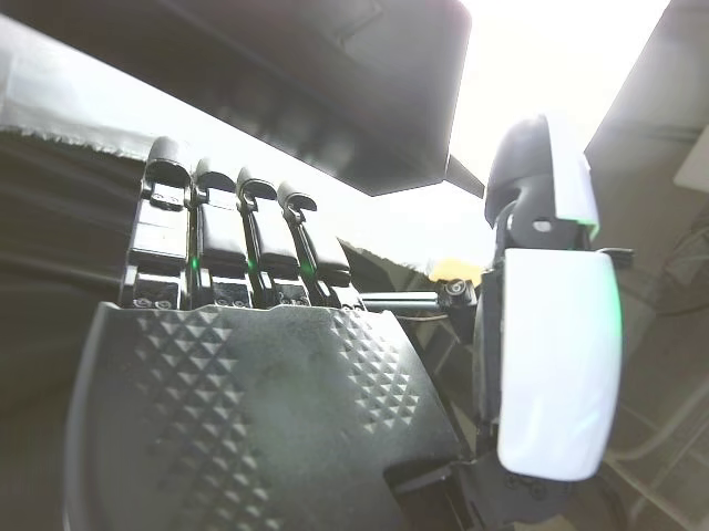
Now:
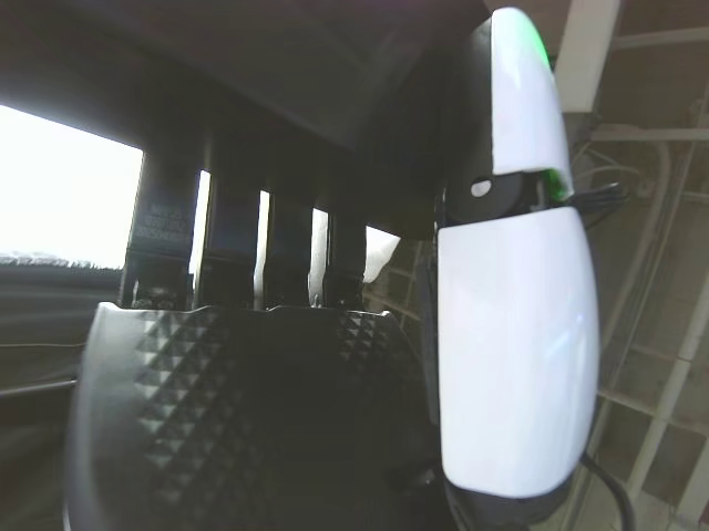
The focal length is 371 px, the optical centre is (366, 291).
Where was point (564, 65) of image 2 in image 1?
[705, 145]
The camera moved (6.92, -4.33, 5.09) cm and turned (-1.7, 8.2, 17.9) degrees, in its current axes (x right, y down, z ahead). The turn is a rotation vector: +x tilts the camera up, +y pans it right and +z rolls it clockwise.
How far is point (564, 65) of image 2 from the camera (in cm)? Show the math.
In image 1: (705, 145)
Lens distortion: too large to triangulate
Depth by eye ≈ 178.2 cm
